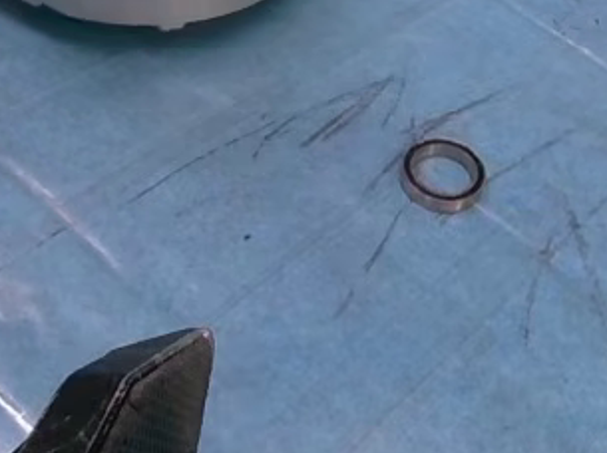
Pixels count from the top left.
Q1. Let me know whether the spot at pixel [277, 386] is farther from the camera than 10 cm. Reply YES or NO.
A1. YES

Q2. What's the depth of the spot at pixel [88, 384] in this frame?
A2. 8.0 cm

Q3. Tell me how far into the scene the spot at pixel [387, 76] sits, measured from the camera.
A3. 21.0 cm

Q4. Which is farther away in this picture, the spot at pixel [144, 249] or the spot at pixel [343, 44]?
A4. the spot at pixel [343, 44]

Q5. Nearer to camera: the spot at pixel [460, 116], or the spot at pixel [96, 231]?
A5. the spot at pixel [96, 231]

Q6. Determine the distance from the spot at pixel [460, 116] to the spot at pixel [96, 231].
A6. 9.6 cm

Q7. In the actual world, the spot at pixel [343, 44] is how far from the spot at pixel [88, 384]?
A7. 15.5 cm

